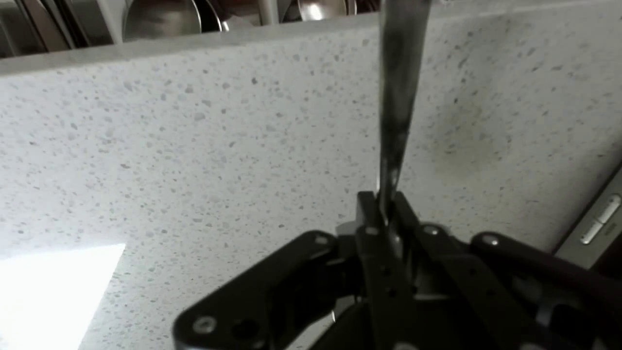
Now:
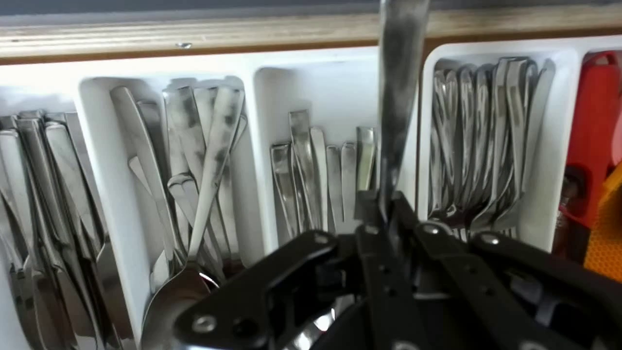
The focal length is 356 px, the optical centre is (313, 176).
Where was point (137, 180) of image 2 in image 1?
out of view
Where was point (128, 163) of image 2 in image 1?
out of view
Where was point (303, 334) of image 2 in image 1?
moved
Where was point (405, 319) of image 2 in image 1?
on the gripper
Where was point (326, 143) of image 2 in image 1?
out of view
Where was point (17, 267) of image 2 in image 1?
out of view
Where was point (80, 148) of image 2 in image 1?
out of view
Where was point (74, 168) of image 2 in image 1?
out of view
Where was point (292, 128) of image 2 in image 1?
out of view
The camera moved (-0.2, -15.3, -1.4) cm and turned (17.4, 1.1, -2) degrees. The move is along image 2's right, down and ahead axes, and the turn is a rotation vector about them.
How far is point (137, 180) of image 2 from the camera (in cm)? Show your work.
In image 1: out of view, so can't triangulate
Depth ~ 30.3 cm
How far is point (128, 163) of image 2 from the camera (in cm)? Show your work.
In image 1: out of view, so can't triangulate
Depth ~ 29.6 cm
